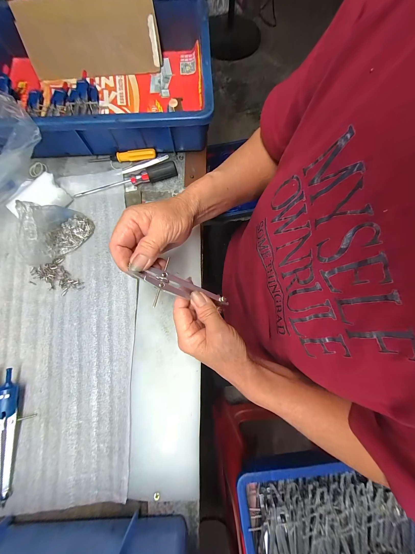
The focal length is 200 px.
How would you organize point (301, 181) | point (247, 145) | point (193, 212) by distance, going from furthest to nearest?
point (247, 145), point (193, 212), point (301, 181)

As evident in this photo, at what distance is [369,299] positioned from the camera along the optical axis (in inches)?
5.44

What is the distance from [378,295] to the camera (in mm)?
133

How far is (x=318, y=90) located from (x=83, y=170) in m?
0.378

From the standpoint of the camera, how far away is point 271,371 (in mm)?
224

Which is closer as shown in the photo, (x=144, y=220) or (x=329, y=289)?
(x=329, y=289)

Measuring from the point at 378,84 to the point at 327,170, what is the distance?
0.048 meters

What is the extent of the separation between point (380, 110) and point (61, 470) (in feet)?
1.500

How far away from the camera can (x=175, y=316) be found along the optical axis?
0.216m

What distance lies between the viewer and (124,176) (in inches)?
14.14

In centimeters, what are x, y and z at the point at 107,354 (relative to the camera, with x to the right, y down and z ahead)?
(-14.0, 10.9, 28.0)

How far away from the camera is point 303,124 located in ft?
0.579

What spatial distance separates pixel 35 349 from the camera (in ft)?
0.924

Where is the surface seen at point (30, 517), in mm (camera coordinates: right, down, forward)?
(-207, 280, 233)

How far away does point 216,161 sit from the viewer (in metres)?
1.180

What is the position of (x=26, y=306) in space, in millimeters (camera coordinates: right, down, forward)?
(-269, 44, 297)

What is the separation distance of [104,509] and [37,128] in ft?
1.683

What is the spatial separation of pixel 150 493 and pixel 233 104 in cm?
180.5

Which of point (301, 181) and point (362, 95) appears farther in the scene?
point (301, 181)

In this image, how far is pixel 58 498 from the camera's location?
23.9 cm

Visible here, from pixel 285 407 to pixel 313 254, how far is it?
0.159m

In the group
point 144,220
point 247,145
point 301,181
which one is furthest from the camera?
point 247,145
